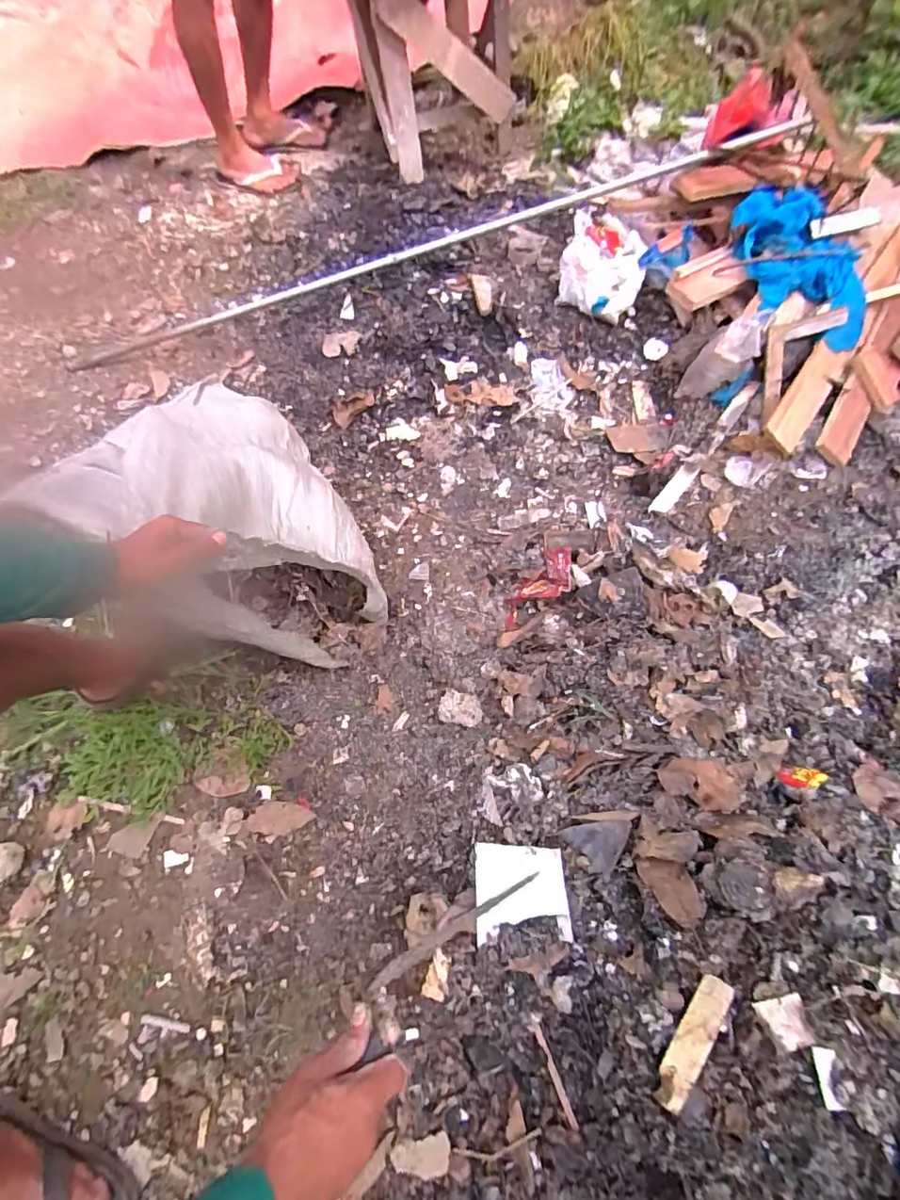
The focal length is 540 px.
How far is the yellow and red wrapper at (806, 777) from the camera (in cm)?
76.2
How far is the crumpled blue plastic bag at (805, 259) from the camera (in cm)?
117.1
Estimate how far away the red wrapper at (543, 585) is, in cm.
98.7
